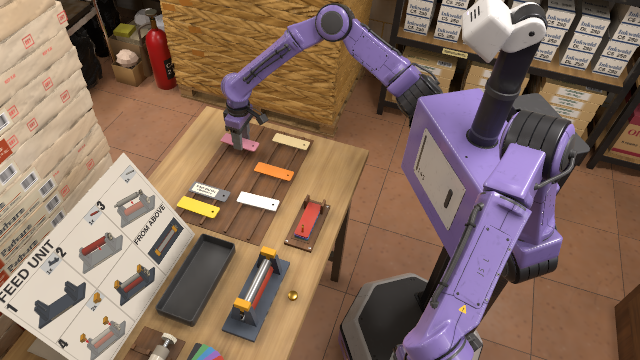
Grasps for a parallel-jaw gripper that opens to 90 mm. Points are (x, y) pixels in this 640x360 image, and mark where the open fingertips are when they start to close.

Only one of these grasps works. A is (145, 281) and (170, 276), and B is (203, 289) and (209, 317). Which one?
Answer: B

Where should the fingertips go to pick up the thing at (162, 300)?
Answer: [[168, 278], [193, 273]]

